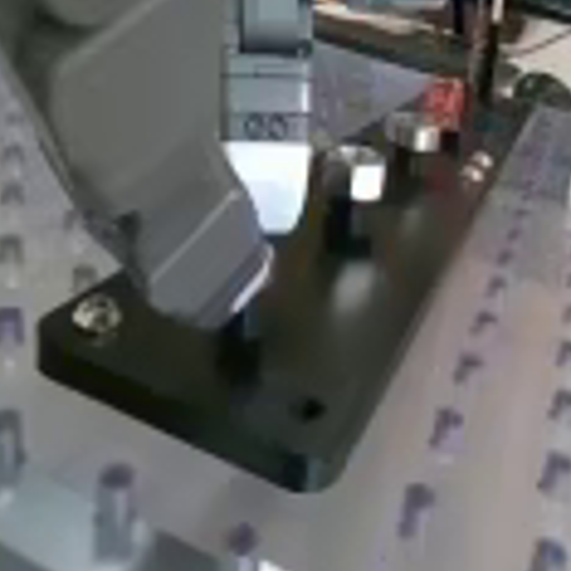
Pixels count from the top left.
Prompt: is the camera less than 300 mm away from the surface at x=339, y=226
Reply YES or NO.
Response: YES.

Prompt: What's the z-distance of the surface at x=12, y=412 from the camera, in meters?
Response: 0.134 m.

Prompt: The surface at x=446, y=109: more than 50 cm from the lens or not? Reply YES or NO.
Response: NO.

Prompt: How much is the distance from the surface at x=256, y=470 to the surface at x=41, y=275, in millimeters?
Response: 83 mm.

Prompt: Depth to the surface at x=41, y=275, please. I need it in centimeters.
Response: 18.2 cm.

